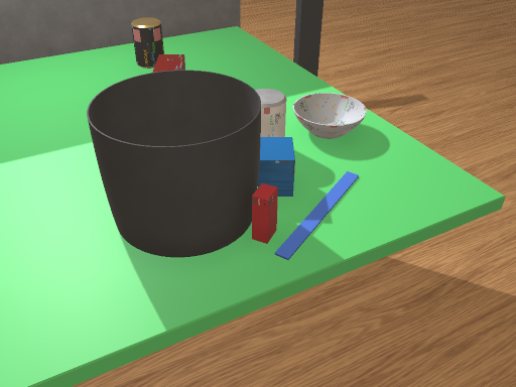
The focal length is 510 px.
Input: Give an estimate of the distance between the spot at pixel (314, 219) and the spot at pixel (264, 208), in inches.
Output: 4.6 inches
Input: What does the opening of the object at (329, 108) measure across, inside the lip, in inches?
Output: 5.6 inches
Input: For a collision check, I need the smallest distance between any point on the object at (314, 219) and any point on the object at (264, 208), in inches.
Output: 0.8 inches
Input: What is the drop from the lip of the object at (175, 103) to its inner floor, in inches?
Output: 7.3 inches
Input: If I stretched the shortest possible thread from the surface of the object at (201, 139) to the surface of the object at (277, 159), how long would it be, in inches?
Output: 0.2 inches
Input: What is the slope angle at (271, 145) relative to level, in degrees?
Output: 0°
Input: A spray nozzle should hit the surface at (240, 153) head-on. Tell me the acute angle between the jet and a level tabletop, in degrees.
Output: 1°
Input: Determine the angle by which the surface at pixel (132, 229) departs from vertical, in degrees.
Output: 5°
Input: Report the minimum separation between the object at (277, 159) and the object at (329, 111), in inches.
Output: 4.1 inches
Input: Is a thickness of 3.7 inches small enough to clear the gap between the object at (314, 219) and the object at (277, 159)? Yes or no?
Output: no
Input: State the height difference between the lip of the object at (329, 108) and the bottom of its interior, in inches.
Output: 1.9 inches
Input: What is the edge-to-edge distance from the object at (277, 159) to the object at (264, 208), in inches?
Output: 3.1 inches
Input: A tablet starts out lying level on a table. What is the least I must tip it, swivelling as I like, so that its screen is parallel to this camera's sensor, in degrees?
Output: 54°
